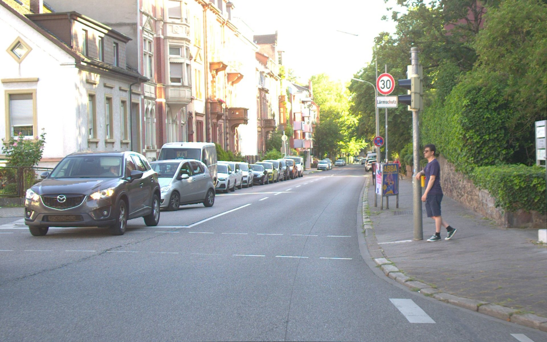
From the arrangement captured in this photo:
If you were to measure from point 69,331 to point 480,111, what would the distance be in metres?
15.4

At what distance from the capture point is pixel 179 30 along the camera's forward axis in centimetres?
5867

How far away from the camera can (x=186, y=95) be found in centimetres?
5898

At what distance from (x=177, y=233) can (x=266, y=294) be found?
8433mm

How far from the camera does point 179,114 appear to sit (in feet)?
196

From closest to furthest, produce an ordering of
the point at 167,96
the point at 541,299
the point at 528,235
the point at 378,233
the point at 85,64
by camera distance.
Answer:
the point at 541,299 → the point at 528,235 → the point at 378,233 → the point at 85,64 → the point at 167,96

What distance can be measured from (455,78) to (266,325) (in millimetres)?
21358

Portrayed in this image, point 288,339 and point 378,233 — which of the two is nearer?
point 288,339

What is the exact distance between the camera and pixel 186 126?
203ft

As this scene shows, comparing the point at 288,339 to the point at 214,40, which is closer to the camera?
the point at 288,339

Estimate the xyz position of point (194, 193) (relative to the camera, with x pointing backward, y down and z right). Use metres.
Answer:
(-29.94, 0.81, -2.38)

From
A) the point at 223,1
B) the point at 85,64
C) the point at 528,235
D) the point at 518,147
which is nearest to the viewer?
the point at 528,235

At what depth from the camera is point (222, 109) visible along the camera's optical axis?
74.5 meters

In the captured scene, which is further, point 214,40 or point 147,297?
point 214,40

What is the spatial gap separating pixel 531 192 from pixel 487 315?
8599mm

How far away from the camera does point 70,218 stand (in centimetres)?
1811

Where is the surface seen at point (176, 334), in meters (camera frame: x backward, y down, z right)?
(-8.42, 1.43, -0.82)

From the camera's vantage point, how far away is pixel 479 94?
880 inches

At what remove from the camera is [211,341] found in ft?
26.8

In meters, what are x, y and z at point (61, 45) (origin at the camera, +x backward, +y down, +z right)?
(-41.48, -5.16, -8.91)

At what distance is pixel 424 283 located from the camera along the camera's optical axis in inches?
468

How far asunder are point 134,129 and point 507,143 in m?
30.4

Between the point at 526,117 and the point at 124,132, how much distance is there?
2868 centimetres
